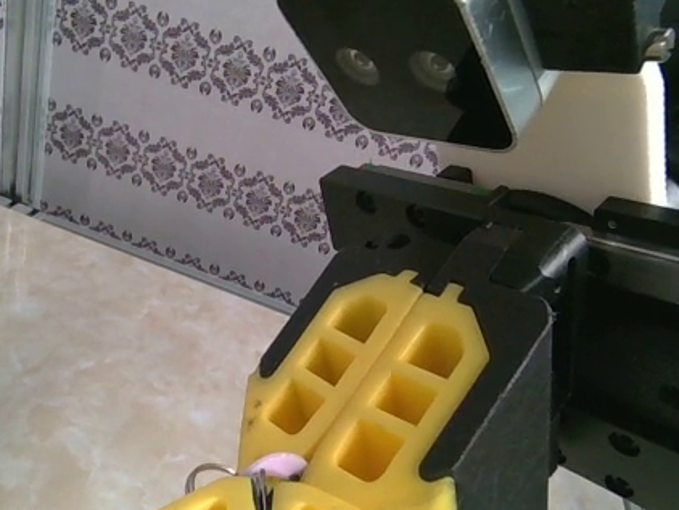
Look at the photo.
**Compare the depth of point [377, 509] and point [647, 126]; which is closer to the camera?**
point [377, 509]

**How much more distant from the viewpoint is point [166, 2] than point [462, 367]?**
Something like 0.529 m.

**Next, the distance between point [452, 420] and point [462, 367].**
Around 0.010 m.

**Check the photo: how much farther is point [214, 283] than point [452, 420]?**
About 0.604 m.

